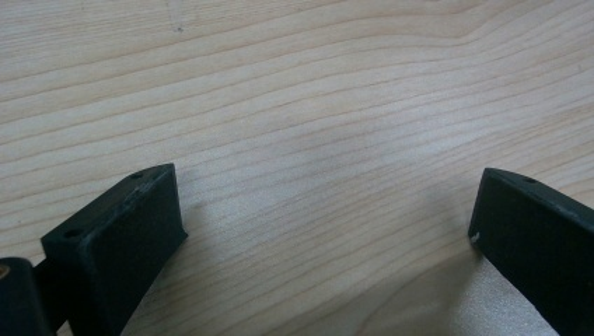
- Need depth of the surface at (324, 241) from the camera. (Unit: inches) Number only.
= 3.8
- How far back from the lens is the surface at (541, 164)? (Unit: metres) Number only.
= 0.110
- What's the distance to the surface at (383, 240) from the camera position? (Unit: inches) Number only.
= 3.8
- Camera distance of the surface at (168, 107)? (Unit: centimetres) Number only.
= 11.8
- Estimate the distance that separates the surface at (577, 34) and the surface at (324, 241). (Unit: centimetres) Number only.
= 15.0
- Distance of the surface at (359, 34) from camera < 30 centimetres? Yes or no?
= yes
